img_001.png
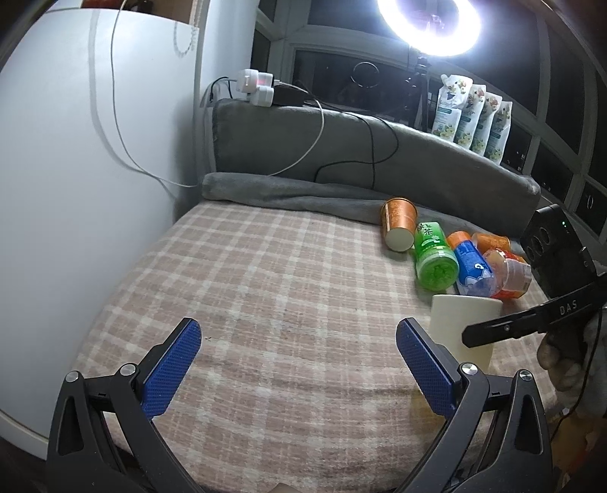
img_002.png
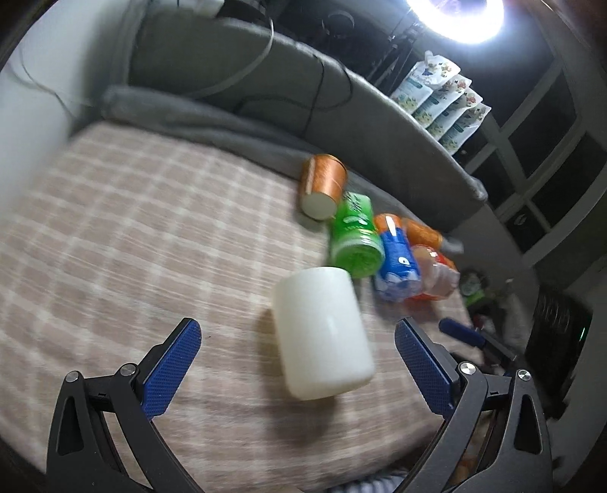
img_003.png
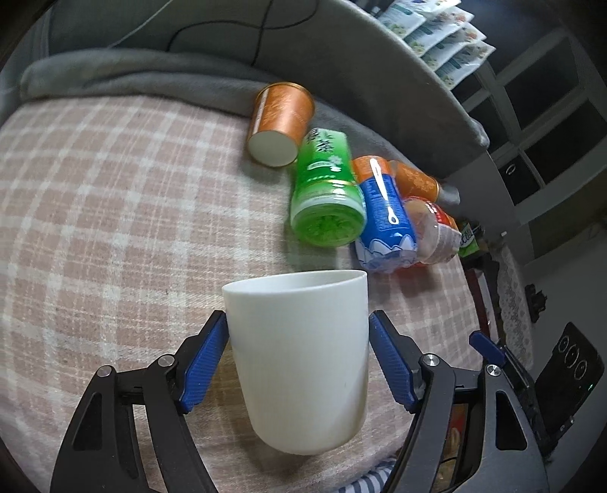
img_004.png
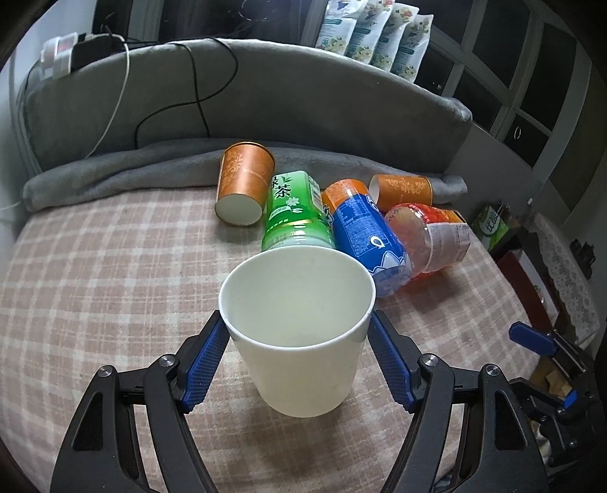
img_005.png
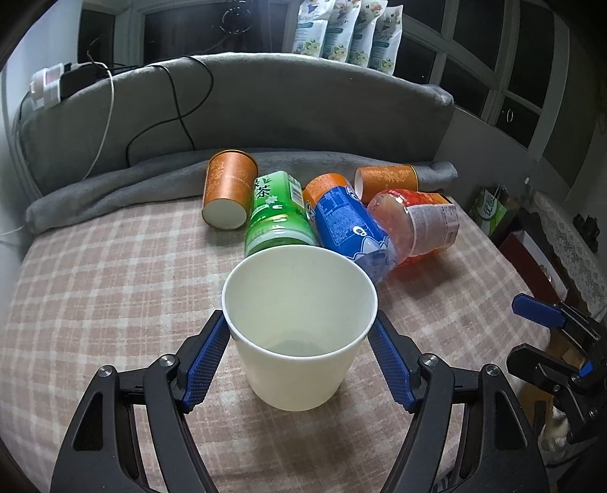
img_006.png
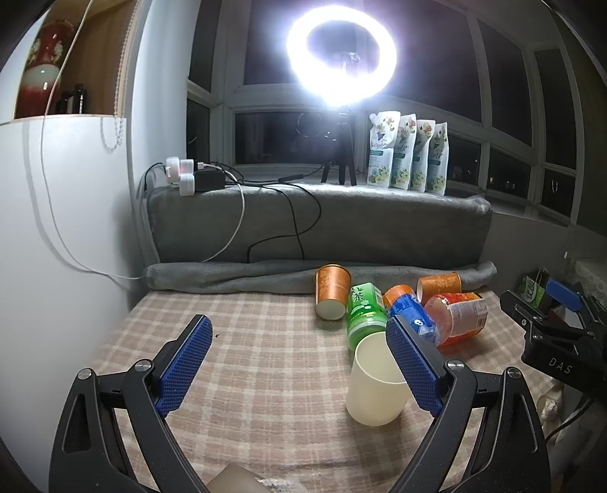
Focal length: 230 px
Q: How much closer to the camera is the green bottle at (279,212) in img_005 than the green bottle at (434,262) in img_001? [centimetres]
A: 8.1 cm.
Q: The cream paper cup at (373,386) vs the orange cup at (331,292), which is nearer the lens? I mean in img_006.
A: The cream paper cup.
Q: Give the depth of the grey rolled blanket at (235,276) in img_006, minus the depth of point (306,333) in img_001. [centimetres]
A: 22.1 cm.
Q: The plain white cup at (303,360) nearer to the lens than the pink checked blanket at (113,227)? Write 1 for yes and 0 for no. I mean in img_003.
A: 1
